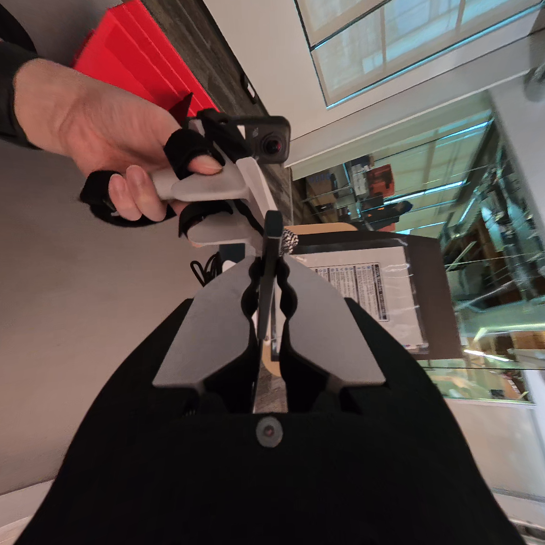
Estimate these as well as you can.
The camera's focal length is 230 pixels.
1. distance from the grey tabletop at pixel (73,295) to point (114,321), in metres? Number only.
0.067
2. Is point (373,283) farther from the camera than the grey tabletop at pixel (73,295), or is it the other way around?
point (373,283)
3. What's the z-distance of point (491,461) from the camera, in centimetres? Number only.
277.7
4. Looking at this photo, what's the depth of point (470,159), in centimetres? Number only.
406.0
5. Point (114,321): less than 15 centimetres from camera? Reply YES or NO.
NO
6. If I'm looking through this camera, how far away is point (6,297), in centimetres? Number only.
25.8
